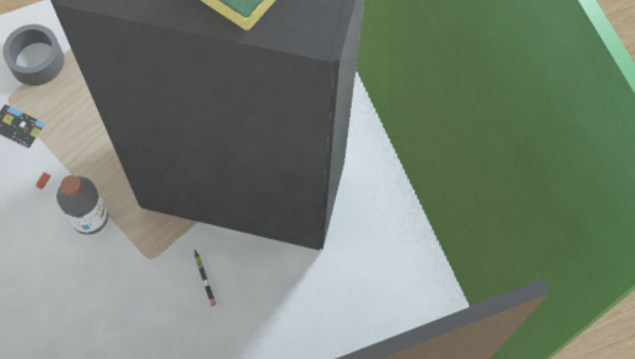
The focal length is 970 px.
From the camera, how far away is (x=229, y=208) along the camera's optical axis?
149.3 centimetres

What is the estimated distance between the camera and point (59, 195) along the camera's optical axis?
4.865ft

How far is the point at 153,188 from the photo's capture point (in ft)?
4.88

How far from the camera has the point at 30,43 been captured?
170.7 cm

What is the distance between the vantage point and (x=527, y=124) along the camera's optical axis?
1.60 metres

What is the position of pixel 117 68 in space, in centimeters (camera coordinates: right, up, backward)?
(-23.5, 13.1, -112.0)

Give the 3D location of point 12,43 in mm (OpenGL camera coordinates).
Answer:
(-537, 240, -1666)

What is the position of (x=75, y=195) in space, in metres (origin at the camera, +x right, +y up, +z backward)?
(-0.371, -0.025, -1.460)

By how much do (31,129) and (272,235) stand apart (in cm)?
46.9

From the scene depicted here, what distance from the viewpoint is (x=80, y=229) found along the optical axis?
155.8 cm

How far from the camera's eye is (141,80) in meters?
1.14

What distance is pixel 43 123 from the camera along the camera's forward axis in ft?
5.42

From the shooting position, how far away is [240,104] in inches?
44.68
